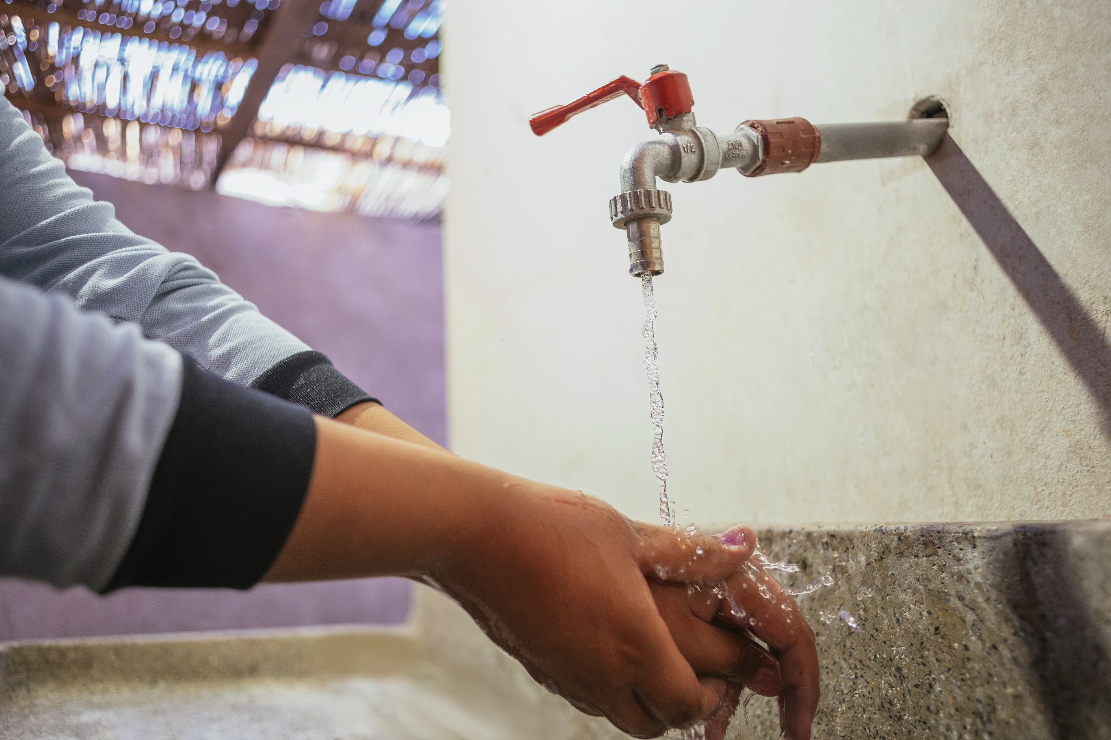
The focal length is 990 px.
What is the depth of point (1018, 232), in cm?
51.4
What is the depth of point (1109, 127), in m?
0.472
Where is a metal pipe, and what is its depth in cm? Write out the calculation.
Pixel: (880, 139)
Edges: (821, 144), (944, 133)
Size in pixels = √((944 − 821)² + (144 − 133)²) = 123 px
Physical size ≈ 6.6 cm
Distance = focal length × physical size ÷ size in pixels = 990 × 6.6 ÷ 123 = 53.1 cm
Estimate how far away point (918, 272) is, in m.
0.570
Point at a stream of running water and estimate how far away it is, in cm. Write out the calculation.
Pixel: (654, 401)
Edges: (645, 274), (666, 525)
Size in pixels = √((666 − 645)² + (525 − 274)²) = 252 px
Physical size ≈ 13.9 cm
Distance = focal length × physical size ÷ size in pixels = 990 × 13.9 ÷ 252 = 54.6 cm
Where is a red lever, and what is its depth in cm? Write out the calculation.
Pixel: (645, 95)
Edges: (529, 119), (690, 88)
Size in pixels = √((690 − 529)² + (119 − 88)²) = 164 px
Physical size ≈ 8.6 cm
Distance = focal length × physical size ÷ size in pixels = 990 × 8.6 ÷ 164 = 51.9 cm
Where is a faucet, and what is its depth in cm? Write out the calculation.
Pixel: (725, 151)
Edges: (532, 131), (945, 127)
Size in pixels = √((945 − 532)² + (131 − 127)²) = 413 px
Physical size ≈ 21.1 cm
Distance = focal length × physical size ÷ size in pixels = 990 × 21.1 ÷ 413 = 50.6 cm
